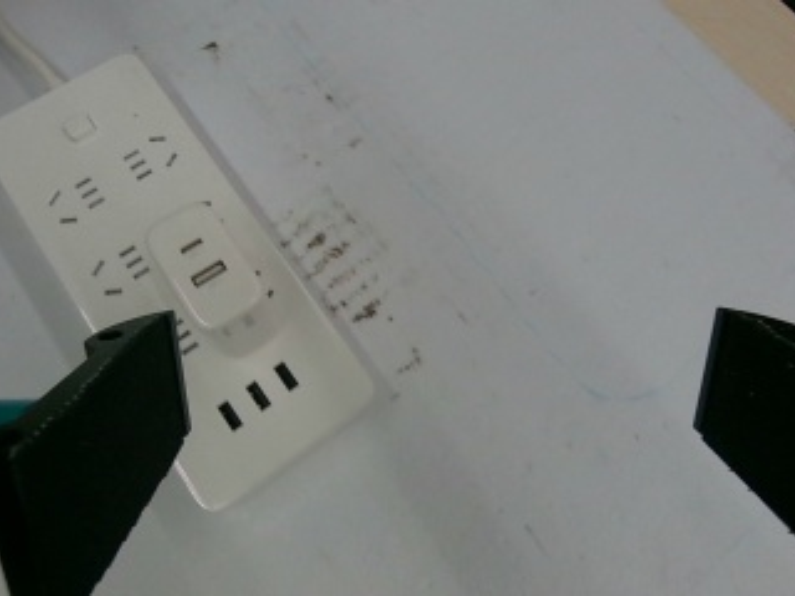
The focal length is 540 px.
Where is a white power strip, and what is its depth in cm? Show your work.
Location: (152, 242)
Opposite edges: (89, 326), (256, 223)
Apparent span = √((256 − 89)² + (326 − 223)²) = 196 px
Real span ≈ 8.4 cm
Depth = focal length × real span ÷ apparent span = 540 × 8.4 ÷ 196 = 23.1 cm
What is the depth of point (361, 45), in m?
0.314
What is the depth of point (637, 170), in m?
0.298
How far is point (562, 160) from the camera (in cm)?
29.7
